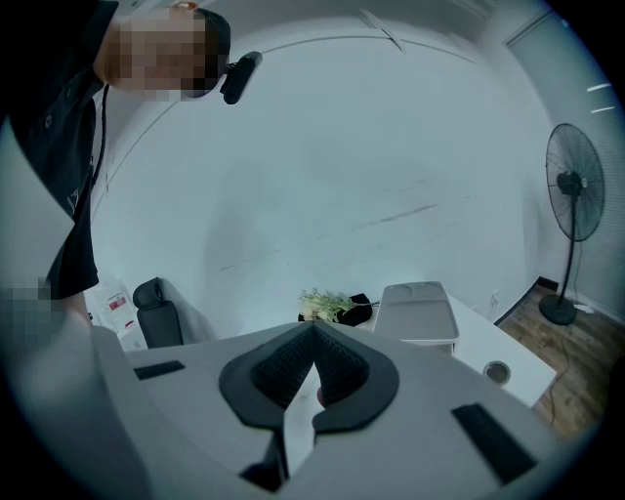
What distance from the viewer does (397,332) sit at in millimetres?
294

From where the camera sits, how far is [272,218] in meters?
0.572

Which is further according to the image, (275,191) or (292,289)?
(292,289)

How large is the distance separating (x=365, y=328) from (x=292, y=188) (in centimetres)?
57.6

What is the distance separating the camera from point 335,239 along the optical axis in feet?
1.892

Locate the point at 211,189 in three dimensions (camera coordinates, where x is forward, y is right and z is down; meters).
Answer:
(0.559, -0.461, -0.262)

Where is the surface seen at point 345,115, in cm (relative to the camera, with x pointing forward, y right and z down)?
(48.7, 12.9, -55.5)

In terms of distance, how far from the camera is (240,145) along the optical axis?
1.715 feet

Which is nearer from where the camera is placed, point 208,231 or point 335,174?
point 335,174

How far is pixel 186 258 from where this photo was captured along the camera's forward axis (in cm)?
62.2

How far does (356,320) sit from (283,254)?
1.237ft

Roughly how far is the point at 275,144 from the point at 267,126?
0.334ft

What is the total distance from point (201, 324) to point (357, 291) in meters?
0.894

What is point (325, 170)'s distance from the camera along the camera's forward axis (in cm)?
53.3

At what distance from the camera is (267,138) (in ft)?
1.690

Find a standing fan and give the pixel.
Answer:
(570, 195)

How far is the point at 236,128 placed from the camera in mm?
507

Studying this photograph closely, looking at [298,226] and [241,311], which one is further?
[241,311]
